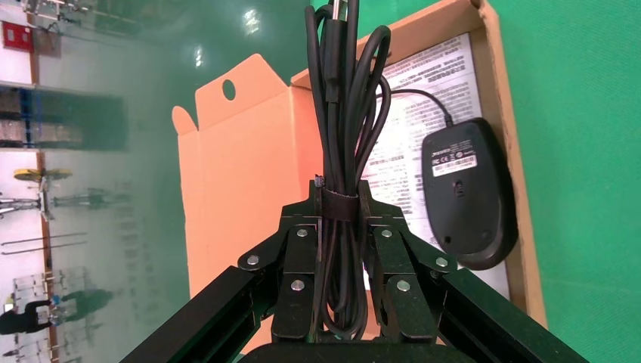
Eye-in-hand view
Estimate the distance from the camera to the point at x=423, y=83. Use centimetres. 26.3 cm.
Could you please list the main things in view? In view are a black gripper, a bundled black cable, an open cardboard box, printed paper and a black computer mouse lying upside down.
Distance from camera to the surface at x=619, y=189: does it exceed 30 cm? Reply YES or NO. NO.
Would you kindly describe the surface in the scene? The scene has a smooth green surface, which looks shiny in the background.
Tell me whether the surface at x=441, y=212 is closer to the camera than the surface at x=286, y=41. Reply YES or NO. YES.
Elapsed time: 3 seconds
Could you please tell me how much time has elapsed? The elapsed time is 3 seconds.
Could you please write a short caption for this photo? A gripper holds a bundled black cable above an open box.
